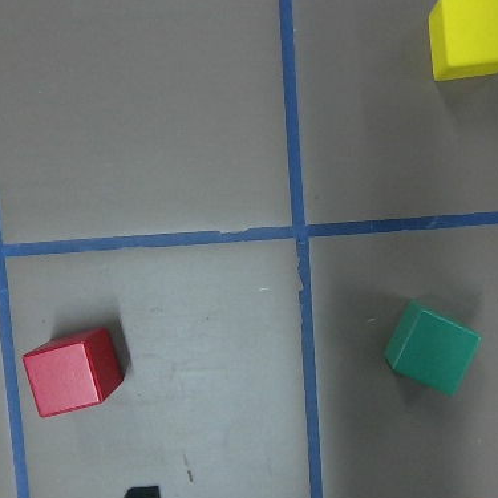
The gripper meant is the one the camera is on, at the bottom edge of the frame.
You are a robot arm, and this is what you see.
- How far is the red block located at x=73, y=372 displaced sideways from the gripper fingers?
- Roughly 17.5 cm left.
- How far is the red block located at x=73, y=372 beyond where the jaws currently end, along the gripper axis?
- Something like 27.9 cm.
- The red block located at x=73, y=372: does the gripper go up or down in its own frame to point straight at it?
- Move the gripper down.
